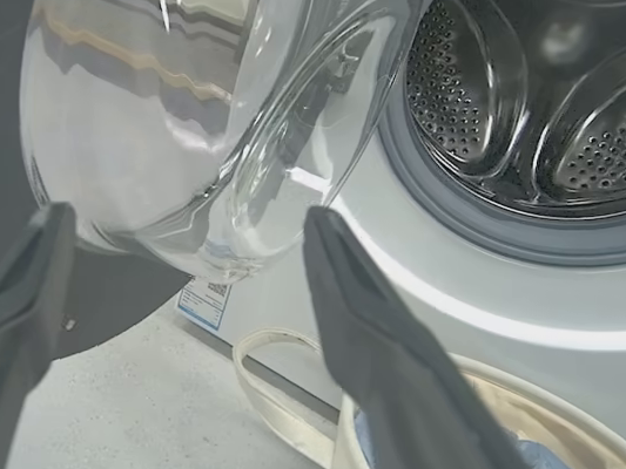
In this picture, how far from the camera is the surface at (545,40)?
A. 843 mm
B. 1757 mm
-> A. 843 mm
closest to cam between the surface at (611,56) and the surface at (523,244)?
A. the surface at (611,56)
B. the surface at (523,244)
-> B. the surface at (523,244)
So which is further, the surface at (623,435) or the surface at (506,94)?
A. the surface at (623,435)
B. the surface at (506,94)
-> B. the surface at (506,94)
